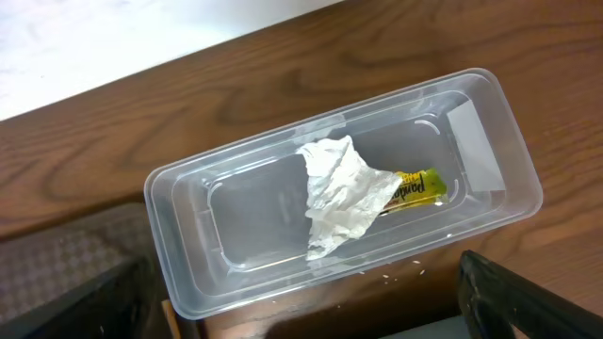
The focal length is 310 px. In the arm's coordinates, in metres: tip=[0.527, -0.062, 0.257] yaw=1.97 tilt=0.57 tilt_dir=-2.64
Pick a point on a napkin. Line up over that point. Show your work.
Napkin: pixel (344, 192)
Going straight down, the gripper lands at: (312, 232)
Offset right in the picture: about 0.033 m
Offset up in the picture: about 0.042 m
Picture right, in the arm's axes = (cos(yaw), sin(yaw)) = (cos(1.97), sin(1.97)) = (-0.389, 0.921)
Picture up, in the arm's axes = (-sin(yaw), cos(yaw)) = (-0.921, -0.389)
Move = offset right * picture right + offset up * picture up = 0.033 * (-0.389, 0.921) + 0.042 * (-0.921, -0.389) = (-0.052, 0.014) m
New position = tip + move = (0.527, -0.062) + (-0.052, 0.014) = (0.475, -0.048) m
Distance to move = sqrt((-0.052)^2 + 0.014^2) = 0.054 m
Lined up to begin with (within 0.02 m)? 0.054 >= 0.02, so no
